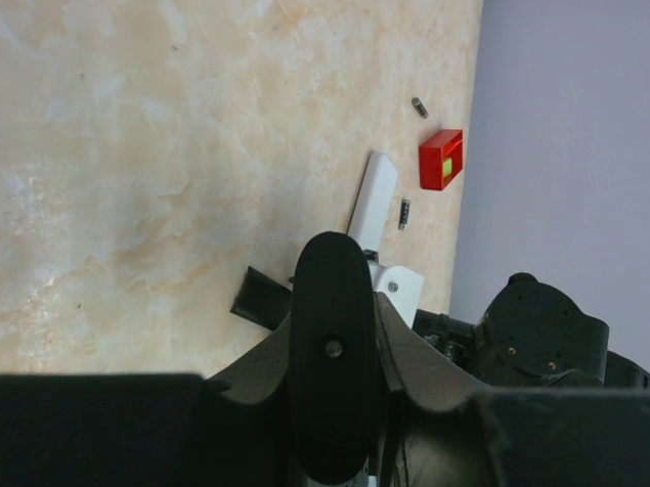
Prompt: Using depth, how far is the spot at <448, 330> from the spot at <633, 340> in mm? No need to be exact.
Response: Looks like 628 millimetres.

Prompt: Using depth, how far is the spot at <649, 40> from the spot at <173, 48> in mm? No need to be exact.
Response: Looks like 770 millimetres.

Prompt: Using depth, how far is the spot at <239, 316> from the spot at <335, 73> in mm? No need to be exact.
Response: Looks like 245 millimetres.

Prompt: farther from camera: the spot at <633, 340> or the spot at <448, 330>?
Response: It's the spot at <633, 340>.

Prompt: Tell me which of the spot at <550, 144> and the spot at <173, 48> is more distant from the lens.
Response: The spot at <550, 144> lies farther out.

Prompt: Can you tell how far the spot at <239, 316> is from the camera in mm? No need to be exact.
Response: Approximately 363 millimetres.

